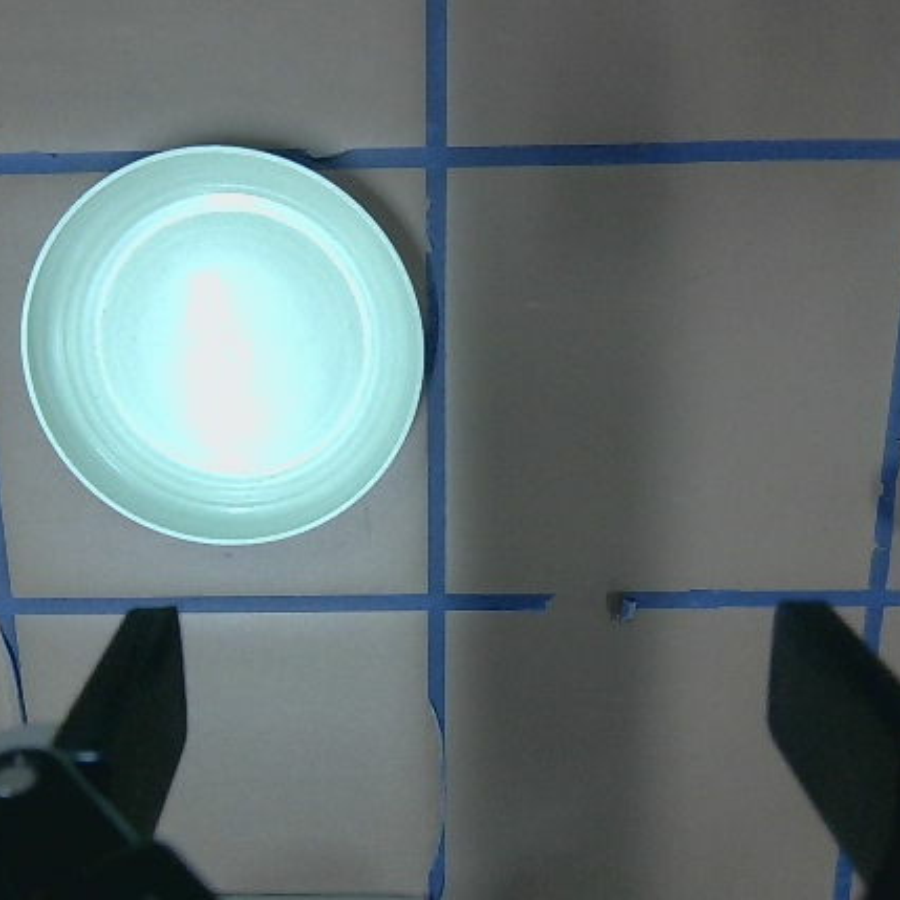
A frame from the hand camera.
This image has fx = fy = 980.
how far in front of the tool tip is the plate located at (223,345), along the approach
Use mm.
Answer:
Approximately 337 millimetres
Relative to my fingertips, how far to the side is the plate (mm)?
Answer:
111 millimetres to the left
